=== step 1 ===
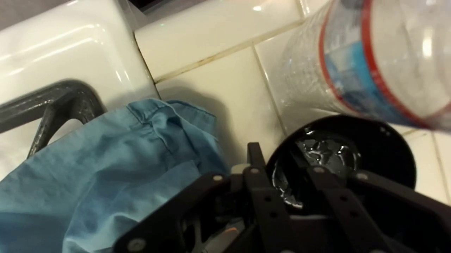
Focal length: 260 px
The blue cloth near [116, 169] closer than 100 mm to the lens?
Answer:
No.
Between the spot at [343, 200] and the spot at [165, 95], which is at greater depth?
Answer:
The spot at [165, 95].
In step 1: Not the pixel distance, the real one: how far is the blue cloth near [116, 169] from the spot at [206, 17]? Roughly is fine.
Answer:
136 mm.
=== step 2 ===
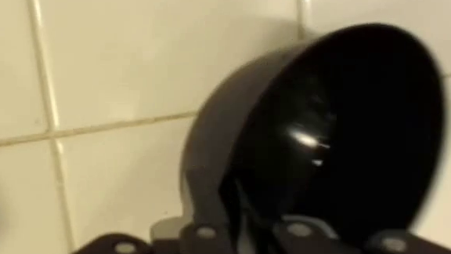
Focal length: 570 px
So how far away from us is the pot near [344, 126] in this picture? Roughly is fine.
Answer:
242 mm.
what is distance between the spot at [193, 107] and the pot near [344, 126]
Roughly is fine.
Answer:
62 mm.
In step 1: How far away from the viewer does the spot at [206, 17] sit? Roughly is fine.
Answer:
192 mm.
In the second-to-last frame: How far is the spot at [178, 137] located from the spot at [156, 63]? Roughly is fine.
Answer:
59 mm.
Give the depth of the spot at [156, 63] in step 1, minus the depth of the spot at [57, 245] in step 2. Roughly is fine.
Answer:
-56 mm.
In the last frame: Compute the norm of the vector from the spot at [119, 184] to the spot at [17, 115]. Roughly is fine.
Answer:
54 mm.
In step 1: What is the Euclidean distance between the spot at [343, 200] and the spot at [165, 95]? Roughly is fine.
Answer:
148 mm.
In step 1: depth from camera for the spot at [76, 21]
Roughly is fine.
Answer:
188 mm.
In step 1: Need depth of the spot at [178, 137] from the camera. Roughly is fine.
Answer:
202 mm.
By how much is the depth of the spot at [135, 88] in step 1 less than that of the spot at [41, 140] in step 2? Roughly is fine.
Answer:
39 mm.
